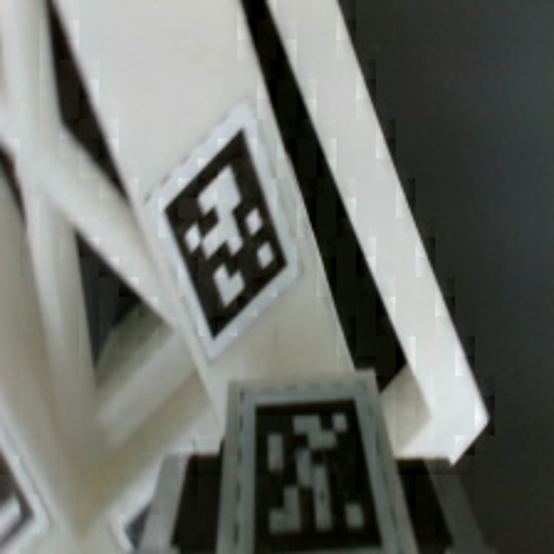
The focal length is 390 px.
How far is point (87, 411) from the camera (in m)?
0.108
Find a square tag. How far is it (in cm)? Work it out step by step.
Pixel: (223, 231)
Opposite edges: (168, 252), (283, 213)
Apparent size = √((283 - 168)² + (252 - 213)²) = 121 px
Actual size ≈ 2.8 cm
Depth = focal length · actual size / apparent size = 390 · 2.8 / 121 = 9.0 cm
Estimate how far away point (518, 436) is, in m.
0.220
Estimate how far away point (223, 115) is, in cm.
8.9
